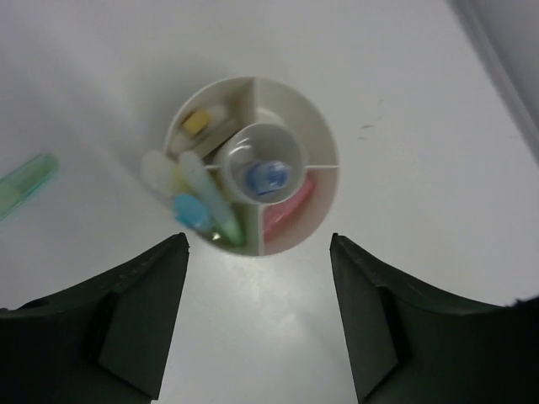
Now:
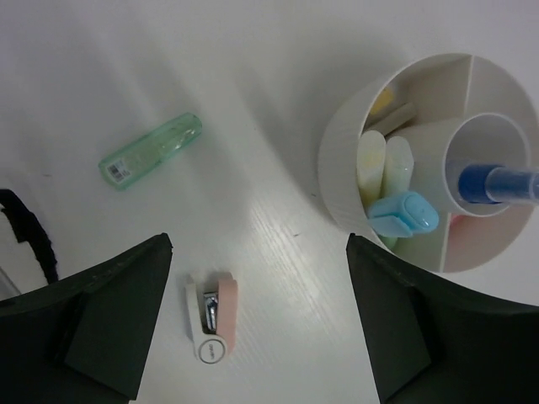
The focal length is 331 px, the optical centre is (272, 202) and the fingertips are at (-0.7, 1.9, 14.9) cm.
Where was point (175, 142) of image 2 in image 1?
[30, 182]
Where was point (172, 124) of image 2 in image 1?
[26, 166]
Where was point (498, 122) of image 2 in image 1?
[271, 129]
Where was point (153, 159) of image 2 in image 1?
[9, 201]
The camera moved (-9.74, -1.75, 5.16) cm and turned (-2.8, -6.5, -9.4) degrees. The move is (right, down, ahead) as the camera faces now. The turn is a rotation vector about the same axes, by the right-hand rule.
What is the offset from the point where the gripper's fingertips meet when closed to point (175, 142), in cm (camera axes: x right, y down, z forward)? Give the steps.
In image 1: (30, 182)
Lens distortion: small
Without the rotation = (30, 182) rotated by (2.8, 6.5, 9.4) degrees = (89, 134)
Disparity in x = 89 - 175 = -86 px
Pixels from centre = 89 - 272 = -183 px
Depth = (focal length * move right - pixels from centre * move ahead) / disparity = (331 * (-9.74) - (-183) * 5.16) / (-86) = (-3223.94 - (-944.28)) / (-86) = -2279.66 / (-86) = 26.5 cm
Right of the camera = (x - centre x) * depth / focal length = (175 - 272) * 26.5 / 331 = -7.8 cm
Down from the camera = (y - centre y) * depth / focal length = (142 - 202) * 26.5 / 331 = -4.8 cm
From the fingertips = (right, down, depth) - fingertips = (-7.8, -4.8, 26.5) - (-0.7, 1.9, 14.9) = (-7.1, -6.7, 11.6) cm
If I closed now, would that point be between the fingertips? no
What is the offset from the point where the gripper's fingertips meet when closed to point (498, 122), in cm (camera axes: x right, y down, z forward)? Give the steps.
In image 1: (271, 129)
Lens distortion: small
Without the rotation = (271, 129) rotated by (2.8, 6.5, 9.4) degrees = (322, 115)
Disparity in x = 322 - 498 = -176 px
Pixels from centre = 322 - 272 = 50 px
Depth = (focal length * move right - pixels from centre * move ahead) / disparity = (331 * (-9.74) - 50 * 5.16) / (-176) = (-3223.94 - 258) / (-176) = -3481.94 / (-176) = 19.8 cm
Right of the camera: about 13.7 cm
Down from the camera: about -4.9 cm
From the fingertips = (right, down, depth) - fingertips = (13.7, -4.9, 19.8) - (-0.7, 1.9, 14.9) = (14.4, -6.8, 4.9) cm
If I closed now, would that point be between the fingertips? no
